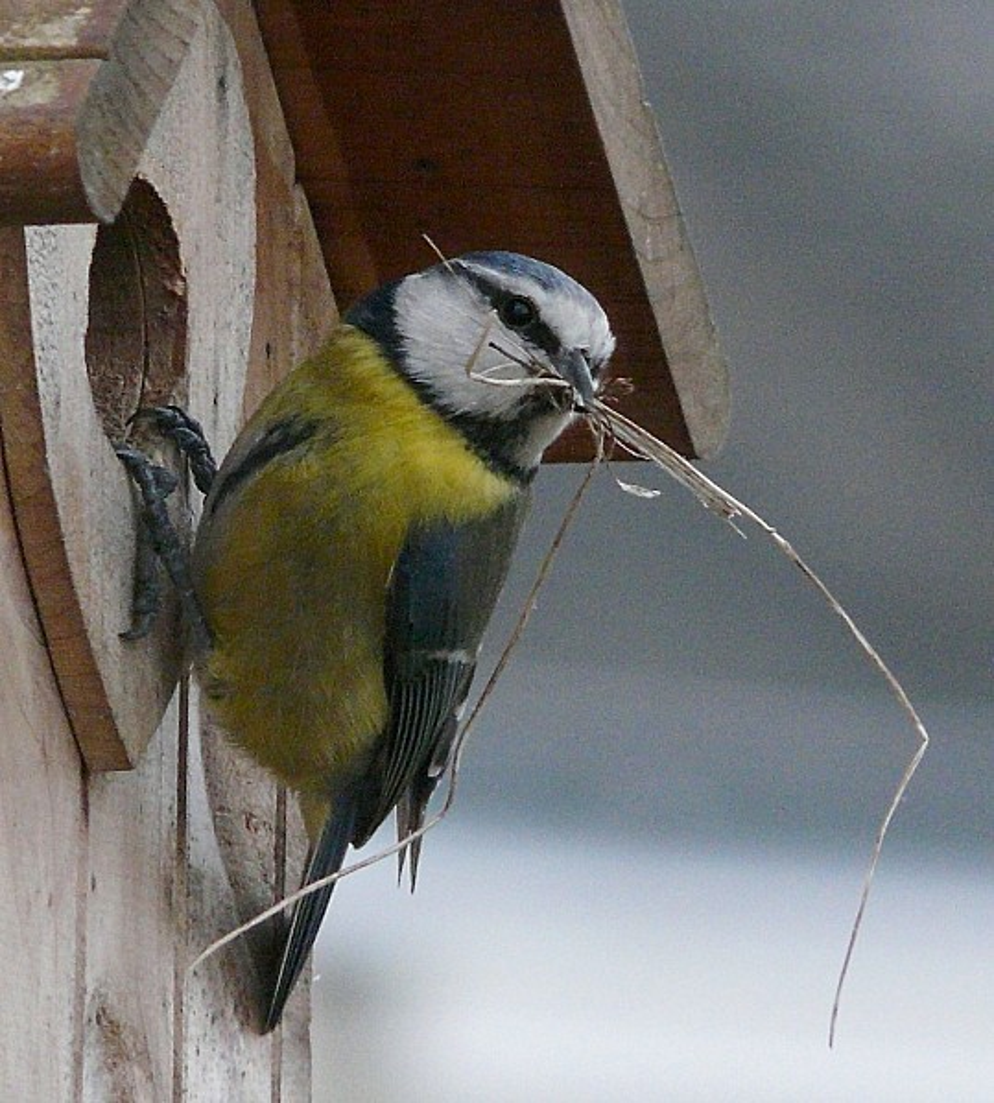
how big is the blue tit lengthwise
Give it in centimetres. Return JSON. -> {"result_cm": 10.9}
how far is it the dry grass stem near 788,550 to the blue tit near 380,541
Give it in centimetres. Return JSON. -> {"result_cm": 6.4}
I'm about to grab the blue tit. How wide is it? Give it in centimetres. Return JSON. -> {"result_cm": 4.1}
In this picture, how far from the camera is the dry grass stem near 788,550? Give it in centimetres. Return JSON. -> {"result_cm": 38.3}
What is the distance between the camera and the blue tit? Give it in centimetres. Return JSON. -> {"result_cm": 42.2}
